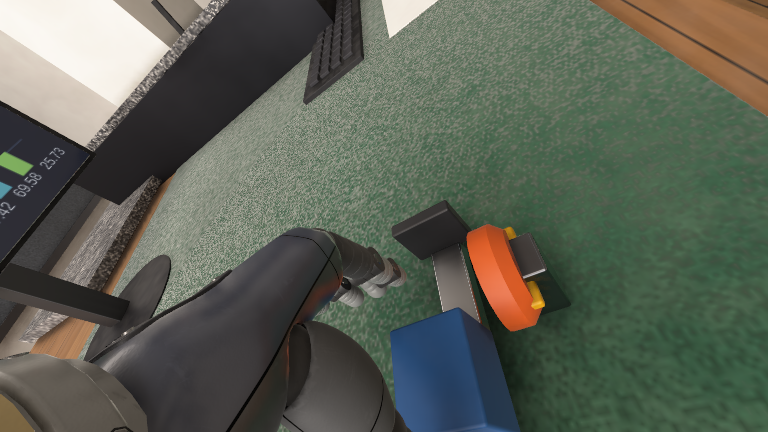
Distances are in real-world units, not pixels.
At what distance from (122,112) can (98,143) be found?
0.664ft

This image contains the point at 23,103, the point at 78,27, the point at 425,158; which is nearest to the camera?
the point at 425,158

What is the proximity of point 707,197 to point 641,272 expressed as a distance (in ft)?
0.220

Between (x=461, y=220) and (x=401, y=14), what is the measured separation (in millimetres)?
633

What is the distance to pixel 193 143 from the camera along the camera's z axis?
125.2cm

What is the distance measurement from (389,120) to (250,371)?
1.613 feet

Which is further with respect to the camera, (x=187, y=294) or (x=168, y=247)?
(x=168, y=247)

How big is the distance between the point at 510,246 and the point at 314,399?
168 millimetres

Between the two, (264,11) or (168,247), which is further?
(264,11)

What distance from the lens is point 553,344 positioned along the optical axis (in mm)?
231

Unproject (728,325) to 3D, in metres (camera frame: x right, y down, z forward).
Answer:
(0.193, 0.061, 0.185)

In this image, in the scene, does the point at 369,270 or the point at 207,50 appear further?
the point at 207,50

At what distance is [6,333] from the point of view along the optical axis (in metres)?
2.417

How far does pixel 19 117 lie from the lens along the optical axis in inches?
29.88

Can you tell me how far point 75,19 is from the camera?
1277mm

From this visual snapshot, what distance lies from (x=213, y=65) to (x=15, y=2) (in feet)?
2.953

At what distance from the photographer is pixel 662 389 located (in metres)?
0.188

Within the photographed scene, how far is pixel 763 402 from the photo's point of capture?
0.539 ft

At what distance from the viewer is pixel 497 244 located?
0.206m

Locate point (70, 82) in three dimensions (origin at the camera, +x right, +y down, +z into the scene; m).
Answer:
(-2.840, -1.209, 2.995)

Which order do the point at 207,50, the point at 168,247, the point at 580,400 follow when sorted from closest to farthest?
the point at 580,400 < the point at 168,247 < the point at 207,50

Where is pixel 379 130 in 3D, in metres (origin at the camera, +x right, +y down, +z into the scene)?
(-0.007, -0.137, 0.529)

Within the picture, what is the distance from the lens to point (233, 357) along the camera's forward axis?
7.3 cm
